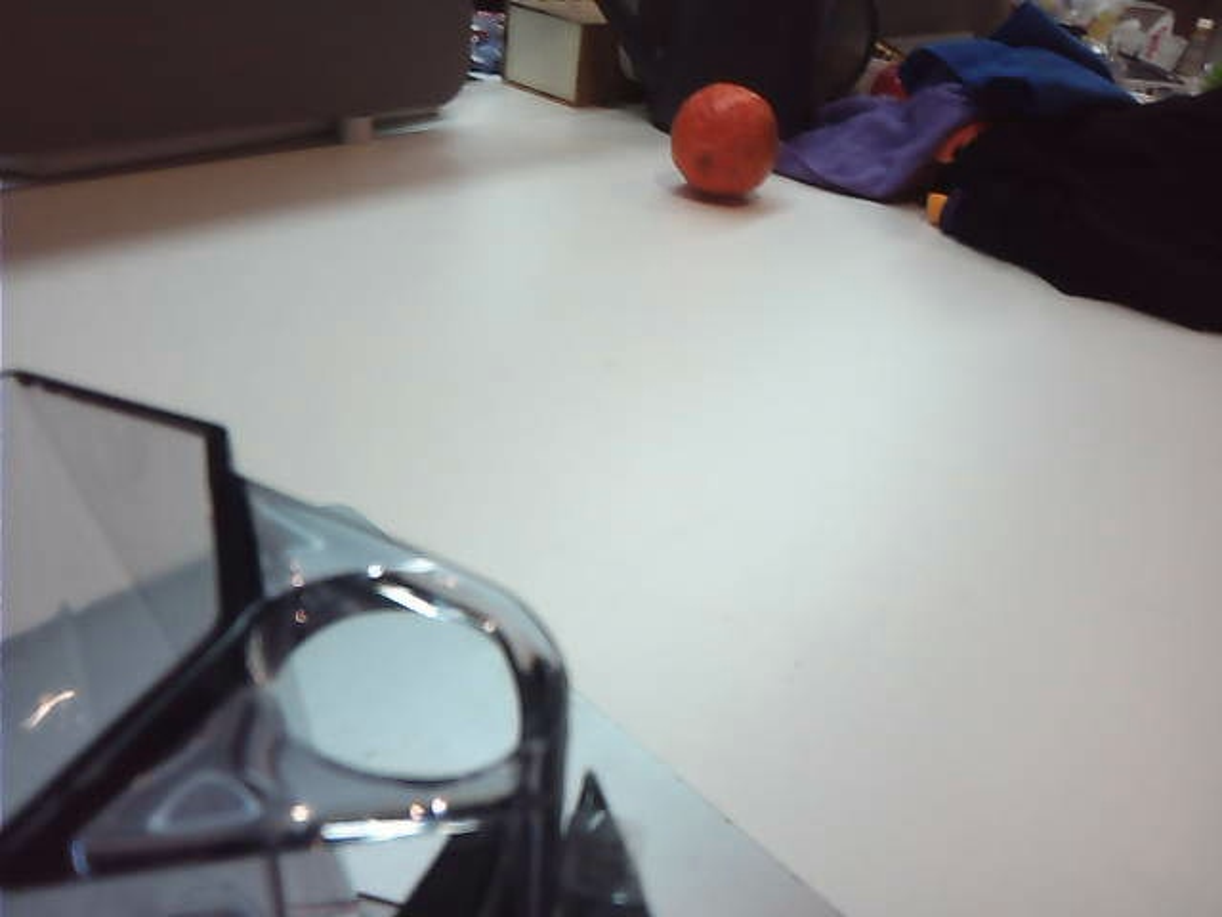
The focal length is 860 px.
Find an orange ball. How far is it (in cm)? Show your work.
Pixel: (722, 140)
Opposite edges: (671, 144), (778, 144)
Span in pixels = 778 - 671 = 107 px
Actual span ≈ 7.5 cm
Distance from the camera = focal length * actual span / span in pixels = 860 * 7.5 / 107 = 60.3 cm
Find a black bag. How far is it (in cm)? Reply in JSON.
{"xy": [1108, 213], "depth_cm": 56.2}
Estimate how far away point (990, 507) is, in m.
0.344
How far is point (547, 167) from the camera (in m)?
0.648
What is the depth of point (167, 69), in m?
0.507
